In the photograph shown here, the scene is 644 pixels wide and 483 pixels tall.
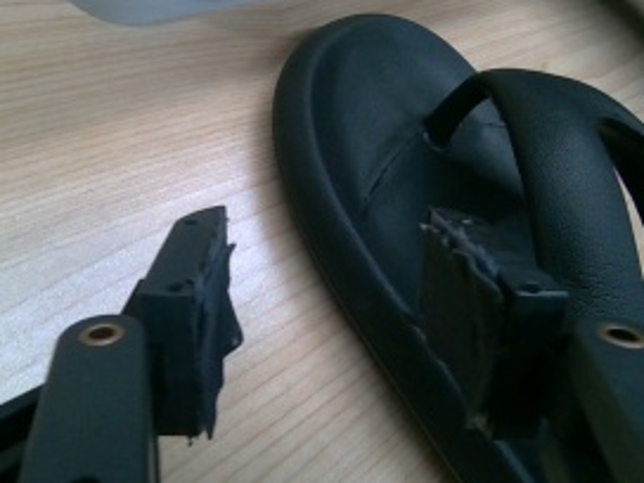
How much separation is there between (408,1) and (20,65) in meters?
0.183

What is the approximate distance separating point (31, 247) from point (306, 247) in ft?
0.267

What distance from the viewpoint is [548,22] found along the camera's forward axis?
308 mm

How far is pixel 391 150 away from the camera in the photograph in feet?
0.603

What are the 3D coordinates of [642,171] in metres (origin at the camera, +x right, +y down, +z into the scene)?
(0.104, -0.023, 0.177)

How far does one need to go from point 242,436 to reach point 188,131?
97 millimetres

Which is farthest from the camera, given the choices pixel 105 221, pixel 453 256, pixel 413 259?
pixel 413 259

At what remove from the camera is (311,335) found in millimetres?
156

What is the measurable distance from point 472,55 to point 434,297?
19.1 cm

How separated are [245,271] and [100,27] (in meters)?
0.098

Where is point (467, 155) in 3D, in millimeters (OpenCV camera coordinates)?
(54, -32, 198)

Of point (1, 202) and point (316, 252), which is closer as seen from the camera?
point (1, 202)

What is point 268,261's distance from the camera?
0.524 ft

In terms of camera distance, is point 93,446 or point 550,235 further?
point 550,235

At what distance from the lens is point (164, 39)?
17.8 cm

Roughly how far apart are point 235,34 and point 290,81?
0.039m

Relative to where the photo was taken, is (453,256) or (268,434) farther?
(268,434)

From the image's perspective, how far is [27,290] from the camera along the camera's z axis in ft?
0.409

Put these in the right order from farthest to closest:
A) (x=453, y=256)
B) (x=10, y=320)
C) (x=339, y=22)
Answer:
1. (x=339, y=22)
2. (x=10, y=320)
3. (x=453, y=256)

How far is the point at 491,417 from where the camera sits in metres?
0.085

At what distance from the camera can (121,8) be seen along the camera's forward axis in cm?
16.6

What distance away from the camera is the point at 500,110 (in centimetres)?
16.2

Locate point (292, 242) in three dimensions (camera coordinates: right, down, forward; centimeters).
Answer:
(-1.0, 0.0, 16.7)
